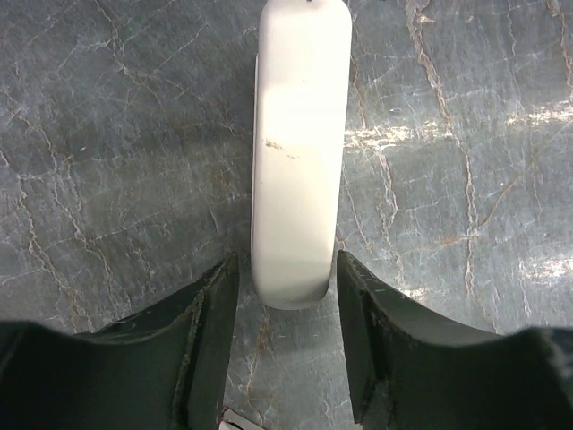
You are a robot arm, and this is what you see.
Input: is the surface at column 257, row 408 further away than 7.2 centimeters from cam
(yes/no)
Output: yes
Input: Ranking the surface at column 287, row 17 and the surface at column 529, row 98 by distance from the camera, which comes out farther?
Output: the surface at column 529, row 98
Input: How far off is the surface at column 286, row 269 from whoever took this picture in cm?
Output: 12.2 centimeters
